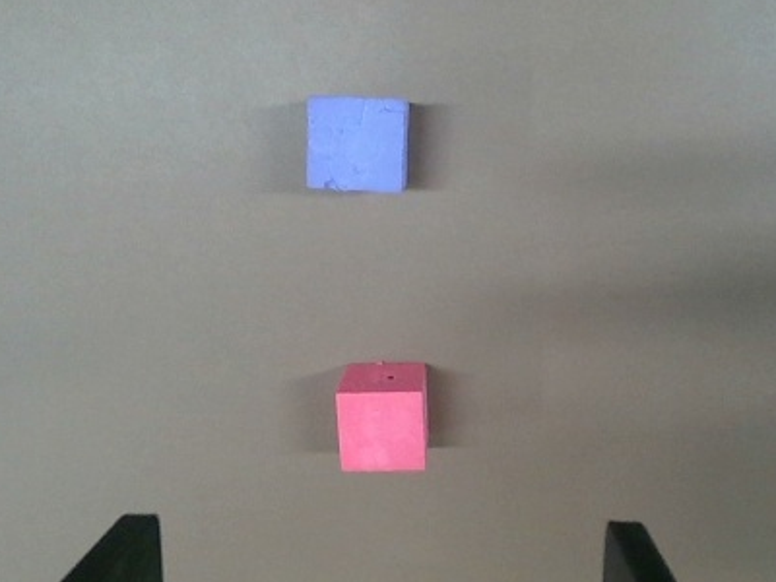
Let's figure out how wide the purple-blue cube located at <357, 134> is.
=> approx. 62 mm
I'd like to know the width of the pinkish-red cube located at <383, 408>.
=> approx. 60 mm
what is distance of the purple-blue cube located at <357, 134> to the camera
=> approx. 477 mm
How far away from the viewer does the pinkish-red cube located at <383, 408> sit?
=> approx. 518 mm
